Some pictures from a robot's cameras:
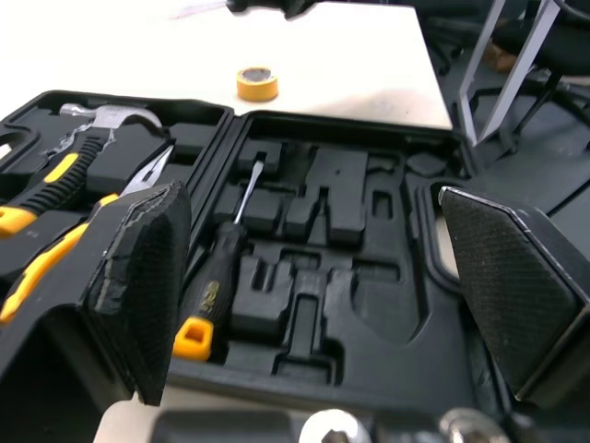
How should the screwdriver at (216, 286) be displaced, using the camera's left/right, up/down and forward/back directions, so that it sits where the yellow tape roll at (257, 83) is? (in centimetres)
right: 0.1; up: 18.2; forward: 19.8

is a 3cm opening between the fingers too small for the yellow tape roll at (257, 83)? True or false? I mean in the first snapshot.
true

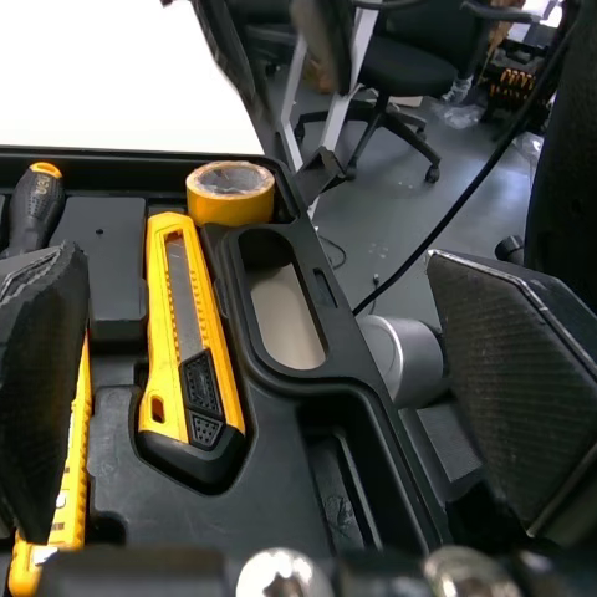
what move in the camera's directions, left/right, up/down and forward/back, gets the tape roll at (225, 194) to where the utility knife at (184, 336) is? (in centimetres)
left: 1.6; down: 6.8; back: 4.8

